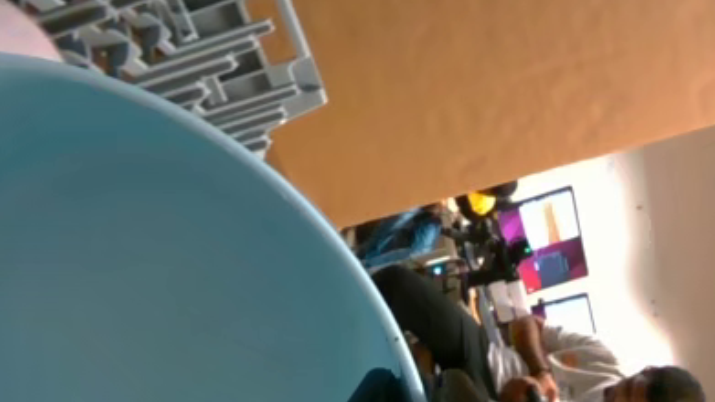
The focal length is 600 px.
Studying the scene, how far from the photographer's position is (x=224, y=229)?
0.116 meters

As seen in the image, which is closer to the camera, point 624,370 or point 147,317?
point 147,317

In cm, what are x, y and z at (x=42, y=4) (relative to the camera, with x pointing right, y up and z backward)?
(-17.3, 10.9, -34.2)

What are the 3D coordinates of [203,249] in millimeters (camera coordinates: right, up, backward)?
(-30, -9, -120)

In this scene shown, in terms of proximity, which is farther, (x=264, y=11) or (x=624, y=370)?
(x=624, y=370)

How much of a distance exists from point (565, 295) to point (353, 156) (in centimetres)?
238.1

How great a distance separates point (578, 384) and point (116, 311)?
6.190 ft

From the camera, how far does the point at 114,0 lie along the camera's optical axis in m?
0.398

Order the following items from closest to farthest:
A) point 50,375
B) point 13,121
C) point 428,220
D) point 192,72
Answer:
point 13,121
point 50,375
point 192,72
point 428,220

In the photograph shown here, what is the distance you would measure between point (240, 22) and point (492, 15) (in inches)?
9.92

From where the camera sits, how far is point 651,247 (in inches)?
128.06

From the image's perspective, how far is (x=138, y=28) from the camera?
429 mm

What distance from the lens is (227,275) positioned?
121 mm

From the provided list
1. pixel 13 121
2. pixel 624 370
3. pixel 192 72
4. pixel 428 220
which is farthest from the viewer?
pixel 428 220

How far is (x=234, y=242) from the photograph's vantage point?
116 mm

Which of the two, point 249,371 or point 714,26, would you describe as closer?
point 249,371

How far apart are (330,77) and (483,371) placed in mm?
1367

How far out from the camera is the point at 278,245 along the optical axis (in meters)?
0.114

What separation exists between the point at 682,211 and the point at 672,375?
185.8 cm

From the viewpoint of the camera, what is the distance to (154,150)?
0.112 meters

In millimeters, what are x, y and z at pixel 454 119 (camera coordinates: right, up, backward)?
(108, 90, -649)

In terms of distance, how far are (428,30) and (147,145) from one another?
527 millimetres

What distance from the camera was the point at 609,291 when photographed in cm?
339.9
